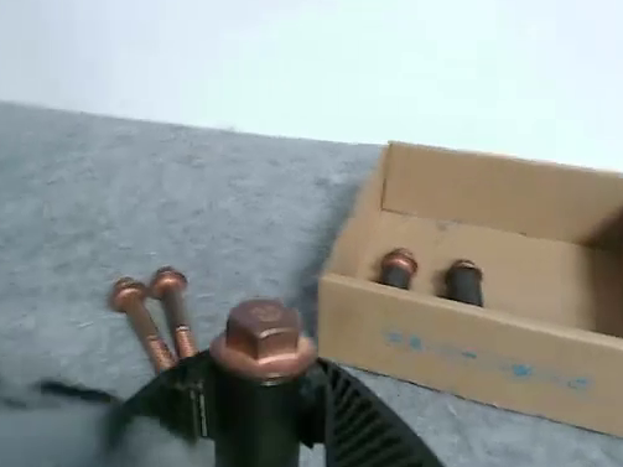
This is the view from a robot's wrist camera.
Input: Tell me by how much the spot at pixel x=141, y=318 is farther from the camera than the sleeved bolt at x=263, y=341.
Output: 7.0 inches.
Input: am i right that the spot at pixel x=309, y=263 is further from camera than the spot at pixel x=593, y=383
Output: Yes.
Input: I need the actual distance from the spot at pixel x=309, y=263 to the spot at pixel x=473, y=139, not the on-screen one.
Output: 8.0 inches.
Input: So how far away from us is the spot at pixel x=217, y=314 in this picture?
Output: 11.6 inches.
